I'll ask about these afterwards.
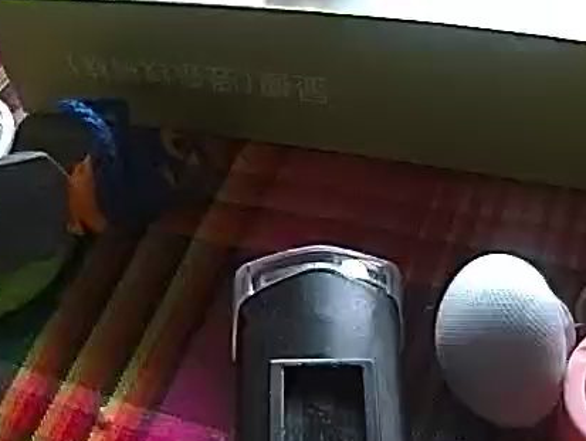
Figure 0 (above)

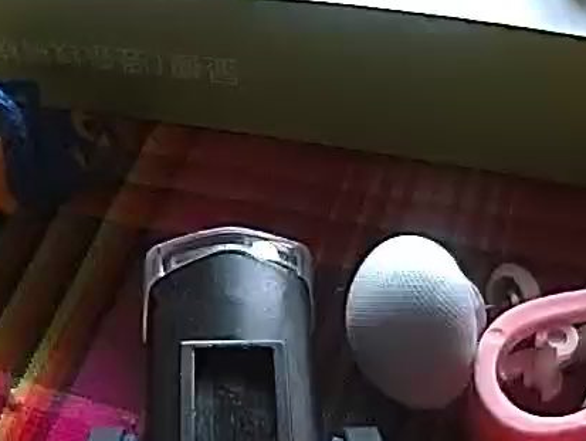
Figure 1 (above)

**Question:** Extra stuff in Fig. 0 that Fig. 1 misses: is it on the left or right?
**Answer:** Left.

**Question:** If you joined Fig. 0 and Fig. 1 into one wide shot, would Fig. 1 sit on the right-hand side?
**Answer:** Yes.

